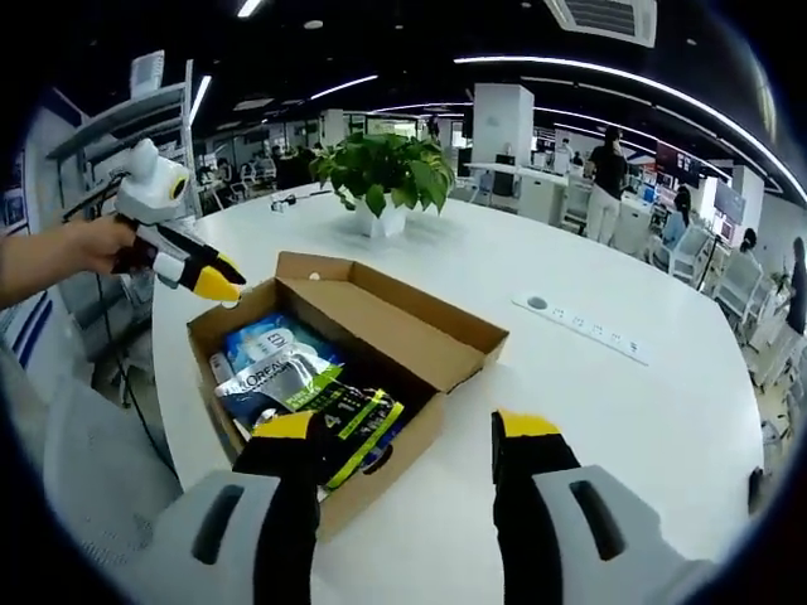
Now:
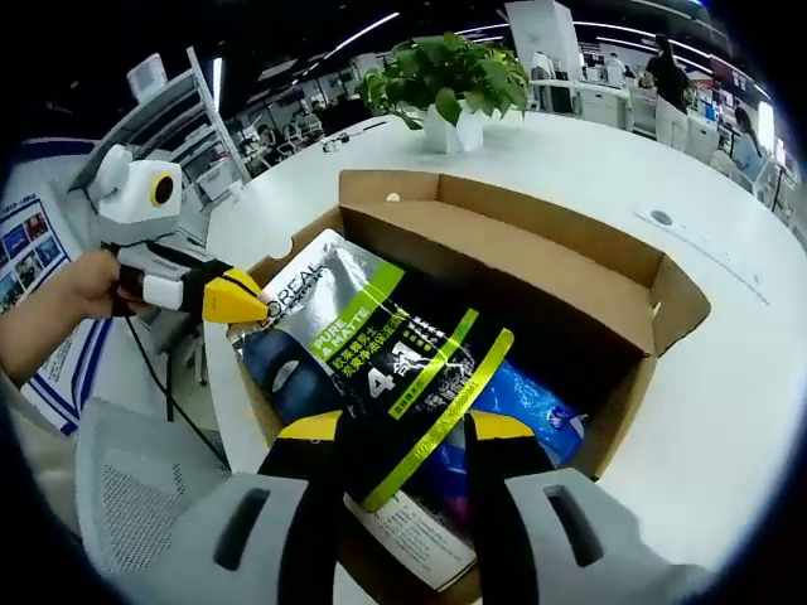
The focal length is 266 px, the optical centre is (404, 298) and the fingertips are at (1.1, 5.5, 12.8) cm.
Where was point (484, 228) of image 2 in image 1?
[372, 310]
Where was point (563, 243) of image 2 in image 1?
[431, 323]
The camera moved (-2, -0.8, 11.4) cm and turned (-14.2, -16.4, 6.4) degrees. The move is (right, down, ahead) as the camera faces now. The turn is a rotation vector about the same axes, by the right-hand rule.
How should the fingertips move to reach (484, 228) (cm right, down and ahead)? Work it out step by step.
In image 1: (372, 310)
Lens distortion: too large to triangulate
Depth: about 23.8 cm
Right of the camera: about 7.6 cm
Down from the camera: about -6.6 cm
From the fingertips = (right, down, depth) - fingertips = (7.6, -6.6, 23.8) - (1.1, 5.5, 12.8) = (6.5, -12.1, 11.0) cm
Between the fingers? no
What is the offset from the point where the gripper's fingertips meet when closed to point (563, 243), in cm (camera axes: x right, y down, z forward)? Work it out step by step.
In image 1: (431, 323)
Lens distortion: too large to triangulate
Depth: about 23.6 cm
Right of the camera: about 16.3 cm
Down from the camera: about -5.6 cm
From the fingertips = (right, down, depth) - fingertips = (16.3, -5.6, 23.6) - (1.1, 5.5, 12.8) = (15.2, -11.1, 10.8) cm
Between the fingers? no
